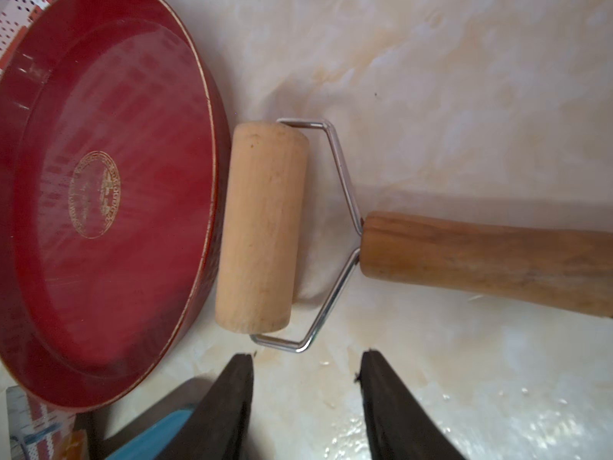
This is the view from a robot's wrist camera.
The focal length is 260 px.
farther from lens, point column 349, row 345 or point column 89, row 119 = point column 89, row 119
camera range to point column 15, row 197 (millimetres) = 267
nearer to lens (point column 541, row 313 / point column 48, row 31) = point column 541, row 313
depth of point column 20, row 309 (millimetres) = 245
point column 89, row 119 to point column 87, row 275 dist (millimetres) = 130
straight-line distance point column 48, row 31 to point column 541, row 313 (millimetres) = 412
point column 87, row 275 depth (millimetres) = 218
